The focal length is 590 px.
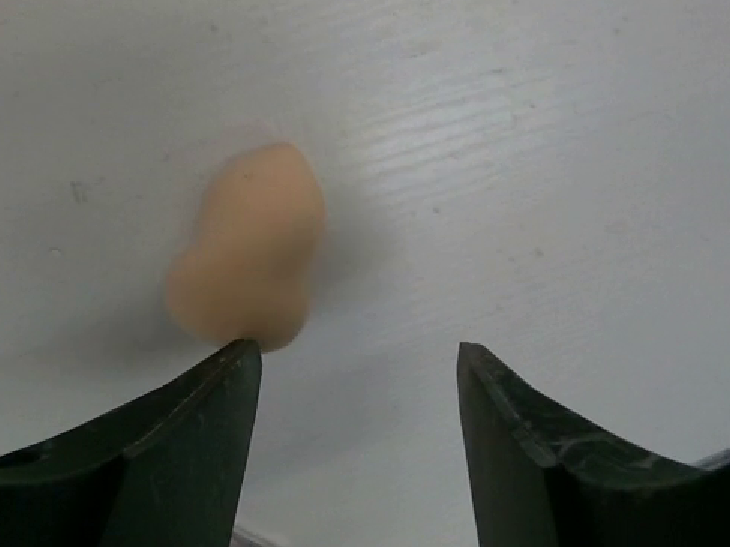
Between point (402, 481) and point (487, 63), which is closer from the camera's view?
point (487, 63)

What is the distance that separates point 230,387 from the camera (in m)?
0.12

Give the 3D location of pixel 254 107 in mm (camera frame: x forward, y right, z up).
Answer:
(164, -31, 46)

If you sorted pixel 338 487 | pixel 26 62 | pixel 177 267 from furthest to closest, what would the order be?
pixel 338 487, pixel 177 267, pixel 26 62

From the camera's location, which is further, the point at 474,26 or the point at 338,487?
the point at 338,487

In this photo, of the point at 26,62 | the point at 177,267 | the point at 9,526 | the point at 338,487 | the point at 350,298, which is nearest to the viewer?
the point at 9,526

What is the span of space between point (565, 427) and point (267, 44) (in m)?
0.12

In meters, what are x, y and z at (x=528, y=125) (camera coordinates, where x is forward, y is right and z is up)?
(0.183, 0.051, 0.046)

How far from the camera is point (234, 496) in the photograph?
5.04 inches

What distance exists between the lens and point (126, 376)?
189 millimetres

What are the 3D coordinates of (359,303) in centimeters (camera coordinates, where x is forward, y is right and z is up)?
(19.5, -0.2, -1.0)

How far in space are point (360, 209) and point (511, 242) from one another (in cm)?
5.4

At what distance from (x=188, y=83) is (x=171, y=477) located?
0.354 ft

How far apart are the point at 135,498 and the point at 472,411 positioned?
0.07 meters

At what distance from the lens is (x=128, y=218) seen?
0.17 metres

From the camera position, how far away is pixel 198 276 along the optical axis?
146 millimetres

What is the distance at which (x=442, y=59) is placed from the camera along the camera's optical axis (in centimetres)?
16.9

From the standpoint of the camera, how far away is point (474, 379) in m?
0.12

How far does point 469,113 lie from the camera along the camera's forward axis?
0.18 metres

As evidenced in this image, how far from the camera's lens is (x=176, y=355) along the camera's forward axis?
18.9 cm

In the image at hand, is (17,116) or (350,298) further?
(350,298)

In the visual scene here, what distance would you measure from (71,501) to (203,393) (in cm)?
4.5

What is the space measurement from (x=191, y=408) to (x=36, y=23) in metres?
0.11
